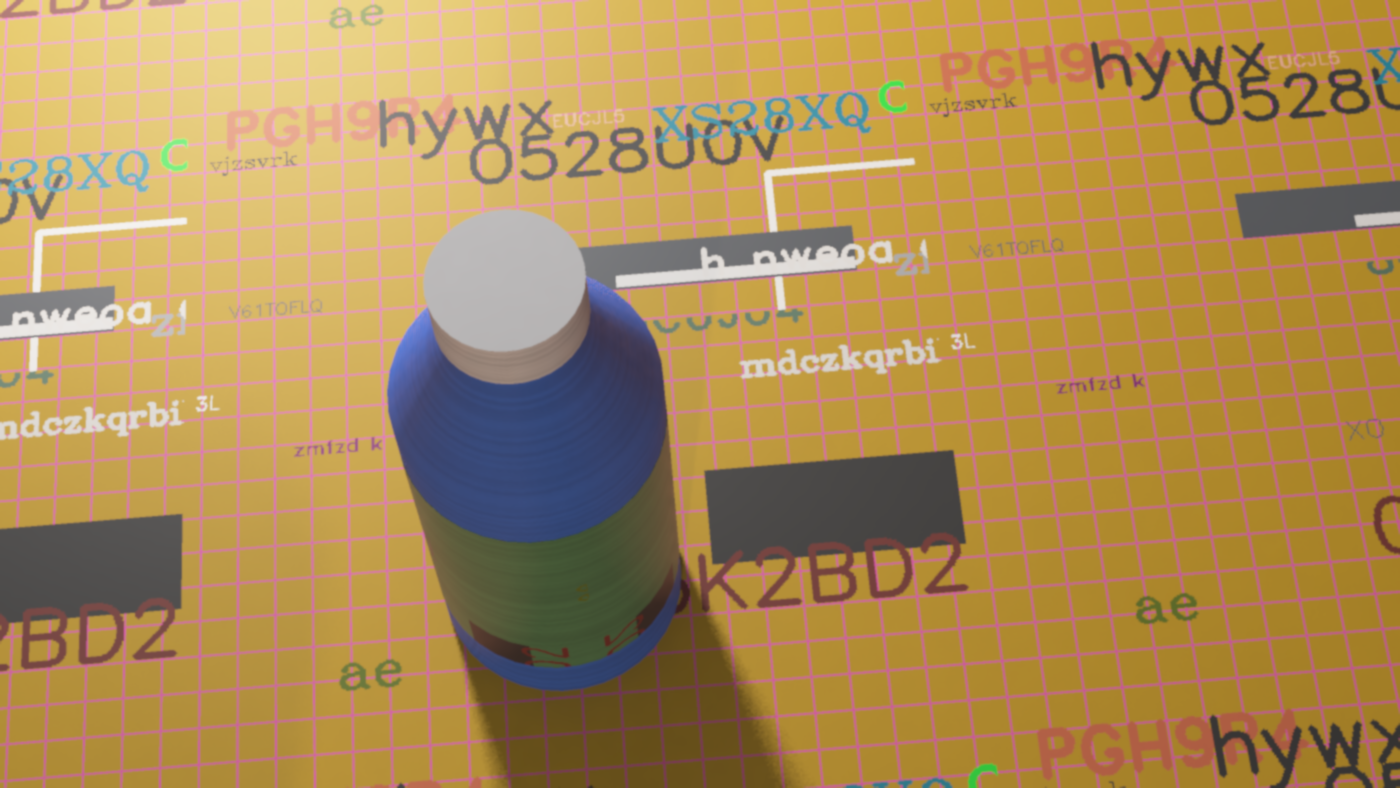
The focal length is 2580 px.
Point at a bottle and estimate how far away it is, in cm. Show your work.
Pixel: (538, 455)
Endpoints: (409, 486), (666, 412)
Apparent size = √((666 − 409)² + (486 − 412)²) = 267 px
True size ≈ 5.4 cm
Distance from the camera = focal length × true size / apparent size = 2580 × 5.4 / 267 = 52.2 cm
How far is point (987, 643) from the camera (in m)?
0.59
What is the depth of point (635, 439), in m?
0.51
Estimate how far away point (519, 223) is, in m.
0.48
